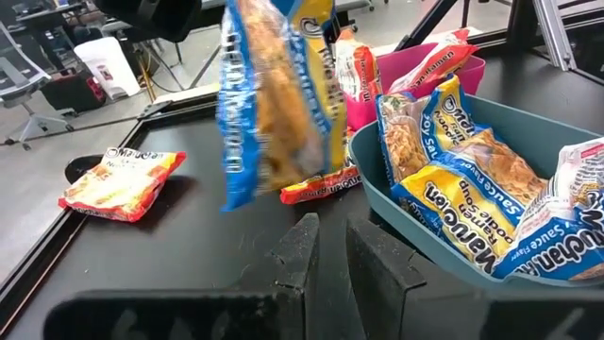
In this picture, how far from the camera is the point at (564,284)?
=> roughly 14.9 cm
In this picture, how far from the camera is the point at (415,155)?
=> roughly 26.5 cm
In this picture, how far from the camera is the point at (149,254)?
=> roughly 33.7 cm
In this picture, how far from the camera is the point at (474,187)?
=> roughly 24.2 cm
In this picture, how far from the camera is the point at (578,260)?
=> roughly 14.5 cm
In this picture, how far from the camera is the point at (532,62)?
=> roughly 49.3 cm
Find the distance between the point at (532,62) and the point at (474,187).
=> roughly 39.5 cm
